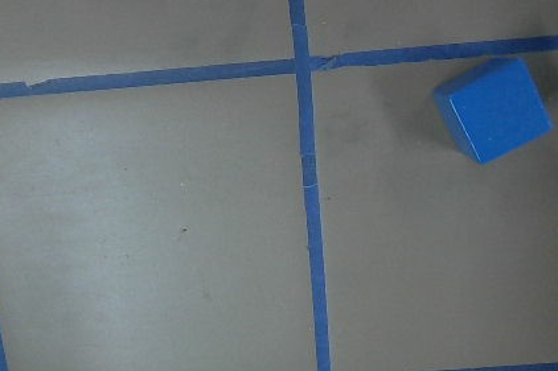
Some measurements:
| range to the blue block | 36.9 centimetres |
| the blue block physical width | 5.9 centimetres |
